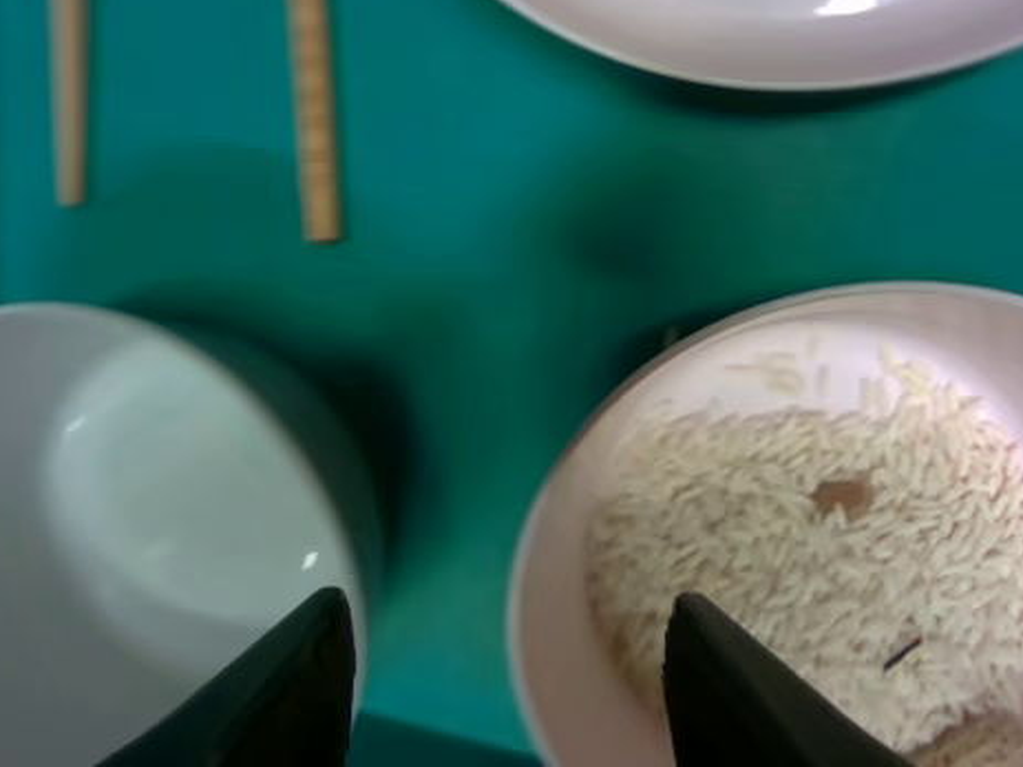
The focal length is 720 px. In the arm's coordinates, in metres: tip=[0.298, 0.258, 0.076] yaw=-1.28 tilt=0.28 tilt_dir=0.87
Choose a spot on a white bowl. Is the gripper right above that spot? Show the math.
White bowl: pixel (93, 520)
Spot straight below the gripper: (541, 508)
Gap right in the picture ≈ -0.123 m
Gap up in the picture ≈ -0.024 m
Picture right, in the arm's axes = (cos(yaw), sin(yaw)) = (cos(-1.28), sin(-1.28)) = (0.287, -0.958)
Picture up, in the arm's axes = (-sin(yaw), cos(yaw)) = (0.958, 0.287)
Move = gap right × picture right + gap up × picture up = -0.123 × (0.287, -0.958) + (-0.024) × (0.958, 0.287) = (-0.058, 0.111) m
Goal = tip + move = (0.298, 0.258) + (-0.058, 0.111) = (0.240, 0.369) m
Length of the move = √((-0.058)² + 0.111²) = 0.125 m
Lined up (within 0.02 m)? 0.125 ≥ 0.02, so no
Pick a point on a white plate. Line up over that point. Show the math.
White plate: pixel (765, 29)
Spot straight below the gripper: (541, 508)
Gap right in the picture ≈ 0.039 m
Gap up in the picture ≈ 0.091 m
Picture right, in the arm's axes = (cos(yaw), sin(yaw)) = (cos(-1.28), sin(-1.28)) = (0.287, -0.958)
Picture up, in the arm's axes = (-sin(yaw), cos(yaw)) = (0.958, 0.287)
Move = gap right × picture right + gap up × picture up = 0.039 × (0.287, -0.958) + 0.091 × (0.958, 0.287) = (0.098, -0.011) m
Goal = tip + move = (0.298, 0.258) + (0.098, -0.011) = (0.396, 0.247) m
Length of the move = √(0.098² + (-0.011)²) = 0.099 m
Lined up before moving (within 0.02 m)? 0.099 ≥ 0.02, so no
